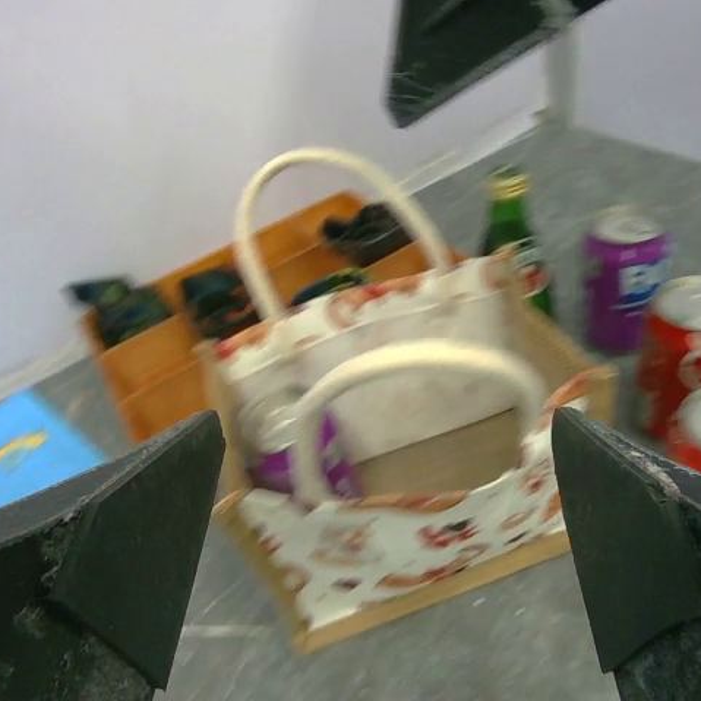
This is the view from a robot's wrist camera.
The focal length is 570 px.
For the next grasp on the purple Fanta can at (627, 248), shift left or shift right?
Right
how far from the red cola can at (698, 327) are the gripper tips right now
27.6 centimetres
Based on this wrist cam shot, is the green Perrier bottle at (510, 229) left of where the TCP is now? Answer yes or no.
No
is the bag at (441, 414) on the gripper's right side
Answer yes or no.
Yes
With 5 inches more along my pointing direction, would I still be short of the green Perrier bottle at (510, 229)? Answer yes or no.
Yes
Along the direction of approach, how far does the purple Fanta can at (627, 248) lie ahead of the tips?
24.7 centimetres
